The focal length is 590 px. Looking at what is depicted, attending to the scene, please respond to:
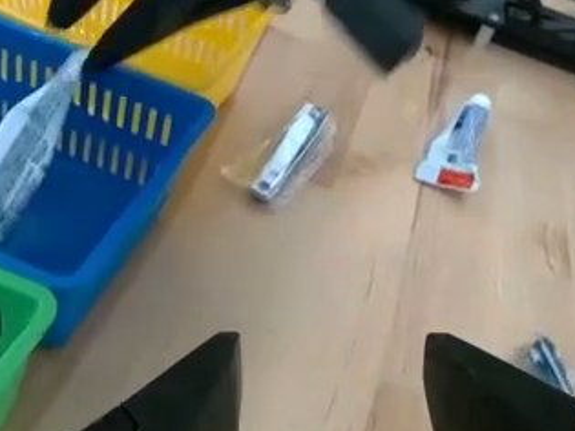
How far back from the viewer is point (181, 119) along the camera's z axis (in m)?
0.254

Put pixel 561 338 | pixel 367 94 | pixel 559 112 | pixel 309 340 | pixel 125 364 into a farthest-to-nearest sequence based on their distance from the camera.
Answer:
pixel 559 112
pixel 367 94
pixel 561 338
pixel 309 340
pixel 125 364

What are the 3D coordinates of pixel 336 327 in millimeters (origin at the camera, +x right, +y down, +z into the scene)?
(21, 49, 255)

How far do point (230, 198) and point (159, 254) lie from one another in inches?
2.11

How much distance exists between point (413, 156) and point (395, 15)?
0.191m

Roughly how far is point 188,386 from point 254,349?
15.9 cm

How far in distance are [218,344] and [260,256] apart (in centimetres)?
17.5

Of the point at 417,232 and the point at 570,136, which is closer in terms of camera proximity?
the point at 417,232

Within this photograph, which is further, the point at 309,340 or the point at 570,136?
the point at 570,136

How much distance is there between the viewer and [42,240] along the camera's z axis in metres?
0.245

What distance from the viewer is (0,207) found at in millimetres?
220

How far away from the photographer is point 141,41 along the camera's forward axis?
219 millimetres

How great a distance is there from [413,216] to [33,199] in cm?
19.1

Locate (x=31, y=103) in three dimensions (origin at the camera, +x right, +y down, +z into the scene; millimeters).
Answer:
(-101, -44, 236)

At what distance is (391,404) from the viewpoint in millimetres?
234

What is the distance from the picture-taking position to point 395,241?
0.999 feet

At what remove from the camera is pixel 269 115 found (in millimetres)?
357

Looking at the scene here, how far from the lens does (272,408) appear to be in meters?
0.219

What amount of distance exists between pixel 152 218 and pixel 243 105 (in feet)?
0.396

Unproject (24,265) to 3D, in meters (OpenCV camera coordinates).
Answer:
(-0.076, 0.015, 0.169)

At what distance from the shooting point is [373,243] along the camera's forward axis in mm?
300

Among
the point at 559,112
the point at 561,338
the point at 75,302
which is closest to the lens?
the point at 75,302

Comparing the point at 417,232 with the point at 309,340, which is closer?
the point at 309,340
